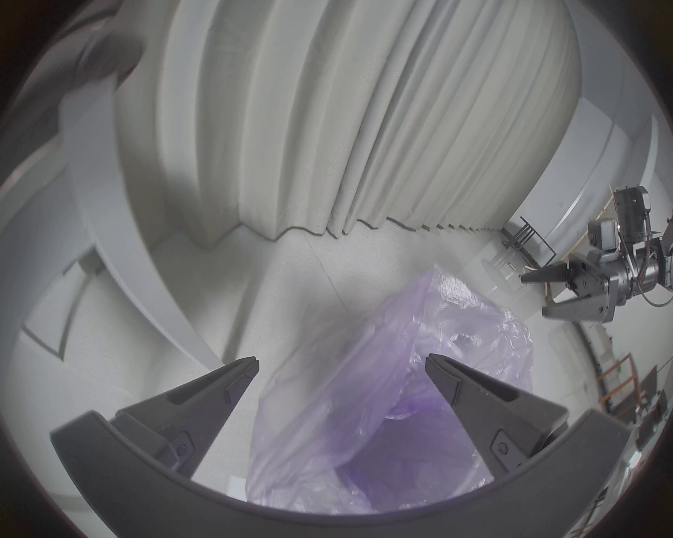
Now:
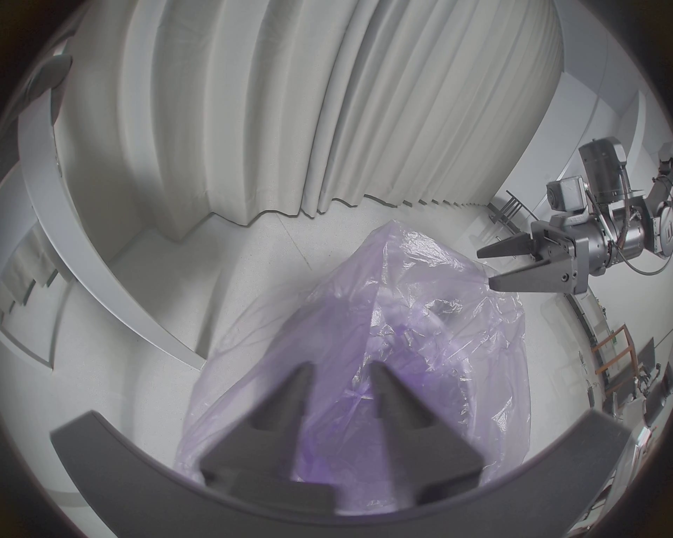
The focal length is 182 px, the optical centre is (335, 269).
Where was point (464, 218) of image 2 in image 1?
[478, 243]
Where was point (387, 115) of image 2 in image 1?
[416, 144]
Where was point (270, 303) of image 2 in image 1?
[296, 319]
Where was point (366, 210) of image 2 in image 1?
[387, 233]
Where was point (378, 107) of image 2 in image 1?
[407, 135]
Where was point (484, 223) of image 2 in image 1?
[497, 248]
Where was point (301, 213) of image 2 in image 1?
[326, 233]
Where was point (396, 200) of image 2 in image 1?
[416, 225]
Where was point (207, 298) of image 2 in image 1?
[234, 309]
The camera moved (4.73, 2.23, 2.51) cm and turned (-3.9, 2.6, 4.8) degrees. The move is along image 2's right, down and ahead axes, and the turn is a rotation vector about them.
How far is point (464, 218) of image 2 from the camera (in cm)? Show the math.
Match in image 1: (478, 243)
Lens distortion: too large to triangulate
Estimated depth ≈ 135.0 cm
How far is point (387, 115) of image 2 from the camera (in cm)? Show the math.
Match in image 1: (416, 144)
Lens distortion: too large to triangulate
Estimated depth ≈ 49.8 cm
